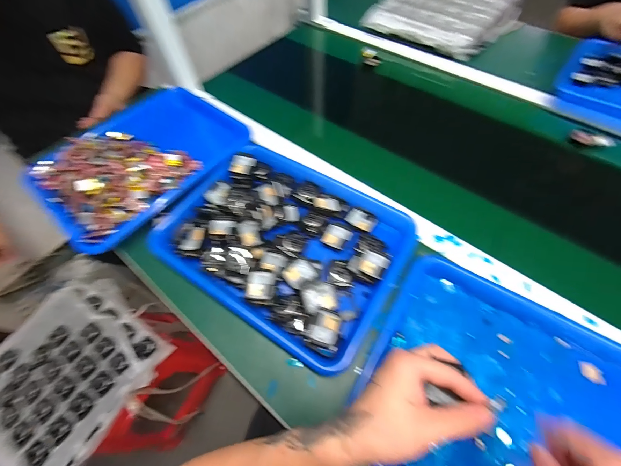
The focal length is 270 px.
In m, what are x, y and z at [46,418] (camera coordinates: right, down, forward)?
(-0.531, 0.373, 0.553)

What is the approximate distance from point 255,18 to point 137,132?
3.261 ft

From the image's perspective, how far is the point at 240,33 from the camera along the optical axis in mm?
1202

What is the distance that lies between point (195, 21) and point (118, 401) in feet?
4.107

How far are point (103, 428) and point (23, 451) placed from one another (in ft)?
0.435

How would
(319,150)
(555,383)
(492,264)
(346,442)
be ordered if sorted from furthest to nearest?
1. (319,150)
2. (492,264)
3. (555,383)
4. (346,442)

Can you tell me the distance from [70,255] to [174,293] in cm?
117.5

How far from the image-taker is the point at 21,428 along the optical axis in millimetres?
552

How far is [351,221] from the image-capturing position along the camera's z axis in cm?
42.4

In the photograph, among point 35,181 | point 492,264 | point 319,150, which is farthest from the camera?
point 319,150

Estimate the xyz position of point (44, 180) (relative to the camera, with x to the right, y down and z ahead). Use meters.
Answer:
(-0.449, -0.089, 0.464)

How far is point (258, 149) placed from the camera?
1.599ft

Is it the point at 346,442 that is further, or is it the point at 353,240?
the point at 353,240

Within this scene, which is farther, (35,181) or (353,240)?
(35,181)

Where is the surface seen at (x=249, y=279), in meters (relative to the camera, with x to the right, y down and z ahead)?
(-0.083, 0.064, 0.376)

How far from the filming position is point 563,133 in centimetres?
50.3

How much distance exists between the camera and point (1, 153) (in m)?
0.768

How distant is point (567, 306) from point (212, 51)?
138.2 cm

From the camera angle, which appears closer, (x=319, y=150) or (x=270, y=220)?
(x=270, y=220)

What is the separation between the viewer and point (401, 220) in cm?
40.9

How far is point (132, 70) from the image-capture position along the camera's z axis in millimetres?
747

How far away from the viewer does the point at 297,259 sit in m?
0.388

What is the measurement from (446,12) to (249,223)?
0.731 m
